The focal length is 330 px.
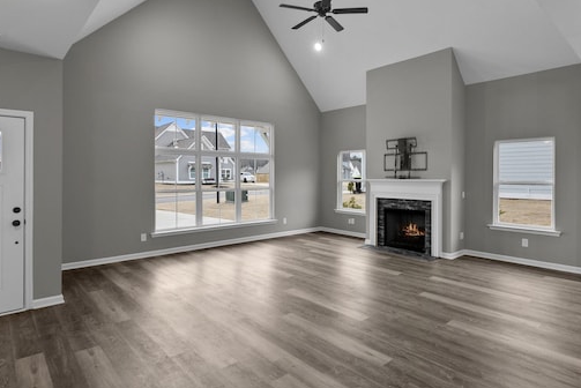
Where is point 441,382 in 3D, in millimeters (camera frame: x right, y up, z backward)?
(1051, -1301, -2303)

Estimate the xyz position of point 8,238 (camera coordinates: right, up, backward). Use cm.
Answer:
(-291, -45, -361)

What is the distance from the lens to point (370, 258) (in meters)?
5.76

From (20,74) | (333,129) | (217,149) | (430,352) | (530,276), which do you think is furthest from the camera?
(333,129)

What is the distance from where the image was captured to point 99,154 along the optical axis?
17.7 ft

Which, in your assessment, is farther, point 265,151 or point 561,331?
point 265,151

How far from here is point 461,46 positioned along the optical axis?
526cm

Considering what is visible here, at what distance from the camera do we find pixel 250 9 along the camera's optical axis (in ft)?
22.7

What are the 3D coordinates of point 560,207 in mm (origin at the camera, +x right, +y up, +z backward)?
(4169, -201, -4920)

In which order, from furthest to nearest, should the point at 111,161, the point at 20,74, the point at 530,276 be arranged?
the point at 111,161 > the point at 530,276 > the point at 20,74

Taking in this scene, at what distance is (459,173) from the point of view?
227 inches

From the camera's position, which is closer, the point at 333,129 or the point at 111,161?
the point at 111,161

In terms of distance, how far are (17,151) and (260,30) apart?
5193mm

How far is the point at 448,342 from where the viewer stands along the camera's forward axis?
284cm

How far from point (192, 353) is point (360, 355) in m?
1.35

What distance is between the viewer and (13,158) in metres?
3.57

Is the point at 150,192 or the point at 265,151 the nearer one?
the point at 150,192

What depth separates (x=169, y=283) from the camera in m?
4.52

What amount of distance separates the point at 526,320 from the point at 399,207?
3.18 m

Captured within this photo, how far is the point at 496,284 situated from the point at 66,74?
6793 mm

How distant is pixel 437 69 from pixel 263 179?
4163mm

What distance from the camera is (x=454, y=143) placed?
220 inches

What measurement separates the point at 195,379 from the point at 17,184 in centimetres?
286
